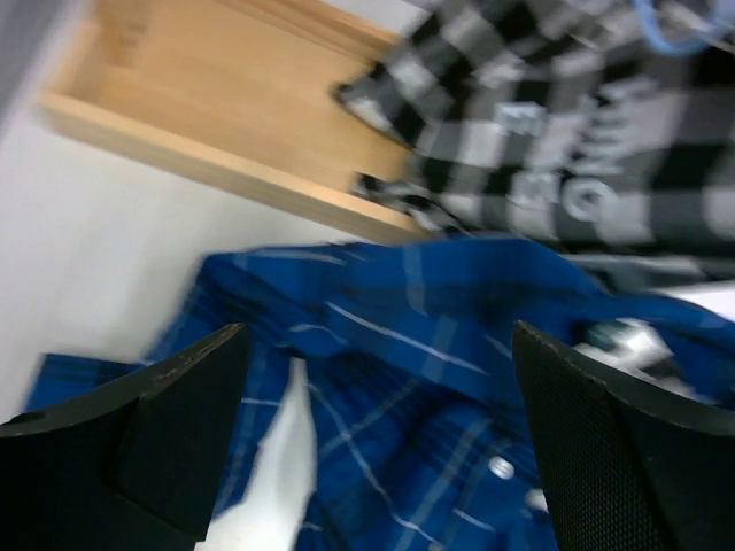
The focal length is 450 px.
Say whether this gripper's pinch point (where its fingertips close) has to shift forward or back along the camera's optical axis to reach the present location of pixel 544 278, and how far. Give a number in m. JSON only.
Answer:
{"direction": "forward", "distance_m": 0.134}

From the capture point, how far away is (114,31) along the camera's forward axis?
0.421m

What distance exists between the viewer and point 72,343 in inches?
15.18

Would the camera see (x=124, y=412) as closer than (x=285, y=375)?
Yes

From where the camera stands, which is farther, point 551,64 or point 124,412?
point 551,64

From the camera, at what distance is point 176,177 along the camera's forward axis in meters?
0.450

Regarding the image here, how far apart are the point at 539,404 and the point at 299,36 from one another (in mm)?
536

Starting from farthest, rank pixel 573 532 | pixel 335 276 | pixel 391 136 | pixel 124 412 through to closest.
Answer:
pixel 391 136 > pixel 335 276 > pixel 573 532 > pixel 124 412

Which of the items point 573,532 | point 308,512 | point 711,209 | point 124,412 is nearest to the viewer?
point 124,412

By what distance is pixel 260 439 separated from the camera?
38.8 cm

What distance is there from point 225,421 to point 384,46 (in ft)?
1.646

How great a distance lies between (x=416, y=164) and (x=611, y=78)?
0.589 ft

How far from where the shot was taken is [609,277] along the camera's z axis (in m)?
0.334

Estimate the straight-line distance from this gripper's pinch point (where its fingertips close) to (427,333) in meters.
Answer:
0.171

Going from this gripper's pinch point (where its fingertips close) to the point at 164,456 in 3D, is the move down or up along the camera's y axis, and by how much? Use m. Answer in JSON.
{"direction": "down", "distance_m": 0.018}

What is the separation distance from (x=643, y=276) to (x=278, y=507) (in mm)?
352

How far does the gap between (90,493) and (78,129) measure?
0.443 metres

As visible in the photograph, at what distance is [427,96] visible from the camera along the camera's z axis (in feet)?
1.694

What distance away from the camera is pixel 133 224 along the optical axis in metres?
0.426

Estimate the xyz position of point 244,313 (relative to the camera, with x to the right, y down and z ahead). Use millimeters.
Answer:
(-106, 31, 368)

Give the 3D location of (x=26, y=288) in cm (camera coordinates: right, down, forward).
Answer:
(-30.2, 1.1, 38.7)

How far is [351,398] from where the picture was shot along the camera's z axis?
0.385 meters

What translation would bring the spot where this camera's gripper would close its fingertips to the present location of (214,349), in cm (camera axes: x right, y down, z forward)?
(-4.3, 0.0, -3.0)

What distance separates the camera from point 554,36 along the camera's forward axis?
0.379m

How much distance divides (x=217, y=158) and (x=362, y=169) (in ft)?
0.529

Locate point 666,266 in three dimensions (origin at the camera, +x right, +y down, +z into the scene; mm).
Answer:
(189, -6, 287)

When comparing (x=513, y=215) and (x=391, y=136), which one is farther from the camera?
(x=391, y=136)
